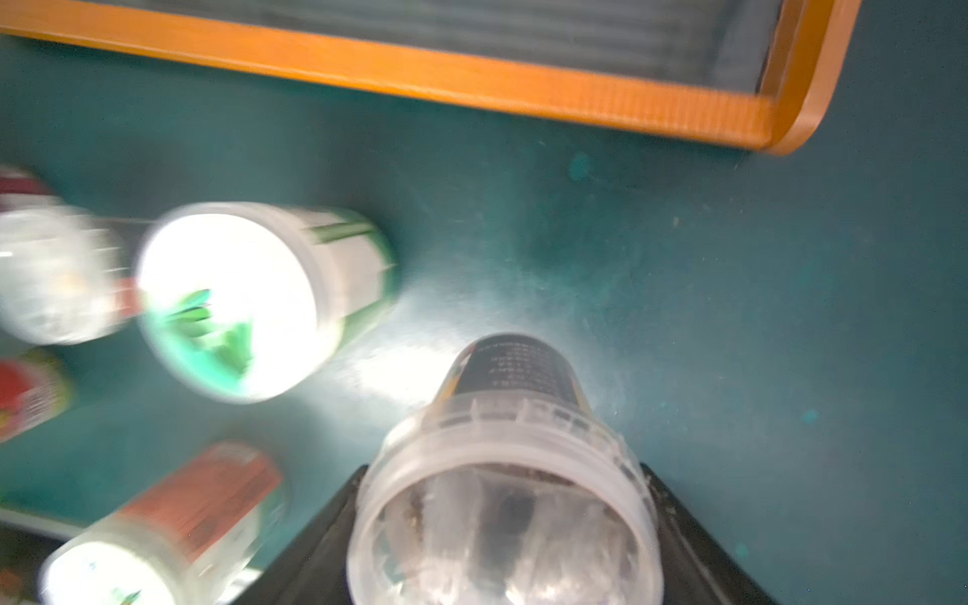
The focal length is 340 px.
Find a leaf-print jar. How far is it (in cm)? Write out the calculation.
Pixel: (263, 284)
Edges: (266, 204), (266, 399)
Apparent span = 399 - 204 = 195 px
Real span ~ 8.1 cm
Distance = focal length * real span / apparent span = 340 * 8.1 / 195 = 14.1 cm
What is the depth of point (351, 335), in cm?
18.2
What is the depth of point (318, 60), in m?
0.181
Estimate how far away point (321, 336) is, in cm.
15.5
